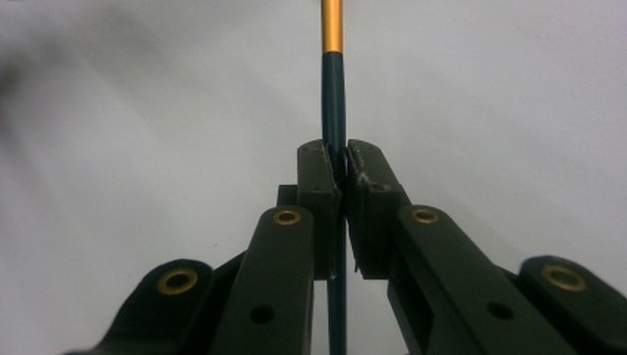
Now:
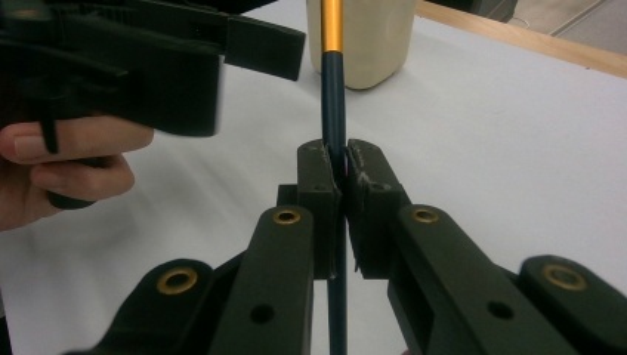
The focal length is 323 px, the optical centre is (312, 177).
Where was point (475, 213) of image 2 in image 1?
[467, 118]
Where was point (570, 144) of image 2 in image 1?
[591, 27]
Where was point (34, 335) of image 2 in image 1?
out of view
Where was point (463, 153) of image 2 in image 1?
[459, 45]
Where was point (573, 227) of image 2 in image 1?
[579, 128]
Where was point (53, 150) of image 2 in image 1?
moved
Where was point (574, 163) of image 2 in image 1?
[593, 51]
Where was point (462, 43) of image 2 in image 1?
out of view
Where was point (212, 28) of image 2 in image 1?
moved
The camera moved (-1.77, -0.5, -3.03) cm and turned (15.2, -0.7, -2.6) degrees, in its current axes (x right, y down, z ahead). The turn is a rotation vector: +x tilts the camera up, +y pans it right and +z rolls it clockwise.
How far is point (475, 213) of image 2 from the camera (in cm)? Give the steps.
Match in image 1: (467, 118)
Lens distortion: small
With the camera's turn undone = (467, 118) rotated by (-15.2, 0.7, 2.6) degrees = (471, 211)
Disparity in x = 471 - 475 = -4 px, too small to triangulate
Depth ≈ 21.5 cm
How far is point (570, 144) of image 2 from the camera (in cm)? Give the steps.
Match in image 1: (591, 27)
Lens distortion: small
With the camera's turn undone = (591, 27) rotated by (-15.2, 0.7, 2.6) degrees = (581, 132)
Disparity in y = 132 - 144 = -12 px
Pixels from centre = 132 - 177 = -45 px
Depth = (focal length * move down - pixels from centre * move ahead) / disparity = (323 * (-0.5) - (-45) * (-3.03)) / (-12) = (-161.5 - 136.35) / (-12) = -297.85 / (-12) = 24.8 cm
